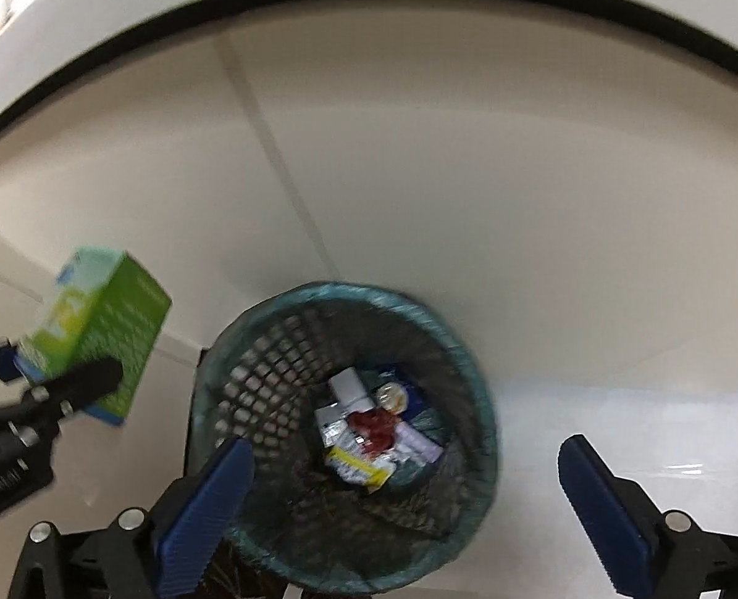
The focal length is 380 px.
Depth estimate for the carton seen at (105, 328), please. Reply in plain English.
The camera is separated from the carton seen at (105, 328) by 14.2 cm.
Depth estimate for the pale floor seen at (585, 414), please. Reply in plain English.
The camera is separated from the pale floor seen at (585, 414) by 72.9 cm.
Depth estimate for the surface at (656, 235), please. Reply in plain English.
The camera is separated from the surface at (656, 235) by 17.6 cm.
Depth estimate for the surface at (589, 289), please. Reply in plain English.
The camera is separated from the surface at (589, 289) by 26.2 cm.
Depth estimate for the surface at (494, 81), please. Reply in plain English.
The camera is separated from the surface at (494, 81) by 12.0 cm.
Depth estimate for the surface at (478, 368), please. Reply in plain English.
The camera is separated from the surface at (478, 368) by 29.7 cm.
